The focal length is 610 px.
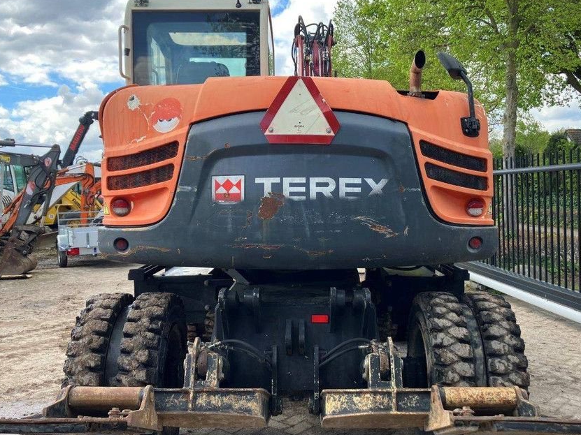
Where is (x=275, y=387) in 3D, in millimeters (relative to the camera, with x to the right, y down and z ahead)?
(-81, 900, 3227)

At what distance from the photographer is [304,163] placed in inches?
115

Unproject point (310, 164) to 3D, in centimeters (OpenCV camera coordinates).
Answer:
(9, -25, 293)

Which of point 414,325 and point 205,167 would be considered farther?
point 414,325

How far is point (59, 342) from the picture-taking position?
6781 millimetres

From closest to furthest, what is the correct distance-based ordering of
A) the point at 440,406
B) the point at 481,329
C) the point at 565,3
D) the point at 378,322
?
the point at 440,406
the point at 481,329
the point at 378,322
the point at 565,3

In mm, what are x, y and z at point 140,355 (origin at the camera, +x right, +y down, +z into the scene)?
(-779, 718, 3193)

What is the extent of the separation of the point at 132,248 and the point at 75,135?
42.4 feet

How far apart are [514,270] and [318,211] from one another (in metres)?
5.90

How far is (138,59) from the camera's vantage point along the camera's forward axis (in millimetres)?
5382

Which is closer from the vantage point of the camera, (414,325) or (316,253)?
(316,253)

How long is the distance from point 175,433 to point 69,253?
10944 millimetres

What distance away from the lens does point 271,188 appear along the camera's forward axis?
2922mm

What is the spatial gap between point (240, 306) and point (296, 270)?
414 mm

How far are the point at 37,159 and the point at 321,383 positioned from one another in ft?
40.8

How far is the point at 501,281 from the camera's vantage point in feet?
26.8

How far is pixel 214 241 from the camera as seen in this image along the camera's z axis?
9.77ft

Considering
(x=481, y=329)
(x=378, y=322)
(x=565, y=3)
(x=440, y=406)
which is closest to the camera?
(x=440, y=406)

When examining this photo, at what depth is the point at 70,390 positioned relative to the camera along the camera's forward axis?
2.85 m

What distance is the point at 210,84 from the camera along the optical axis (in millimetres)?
3019

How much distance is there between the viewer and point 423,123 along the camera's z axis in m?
3.05

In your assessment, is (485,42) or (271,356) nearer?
(271,356)

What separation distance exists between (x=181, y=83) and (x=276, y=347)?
2.86m
